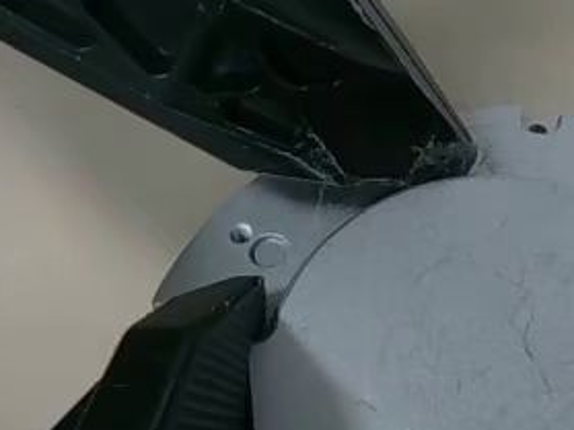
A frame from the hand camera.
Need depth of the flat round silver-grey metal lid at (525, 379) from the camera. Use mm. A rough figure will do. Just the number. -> 86
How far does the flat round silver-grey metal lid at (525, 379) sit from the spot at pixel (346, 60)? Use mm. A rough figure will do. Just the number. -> 42
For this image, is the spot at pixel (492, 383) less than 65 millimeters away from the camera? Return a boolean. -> False
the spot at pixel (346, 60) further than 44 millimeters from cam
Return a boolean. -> True
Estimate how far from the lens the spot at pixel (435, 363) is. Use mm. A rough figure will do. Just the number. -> 89
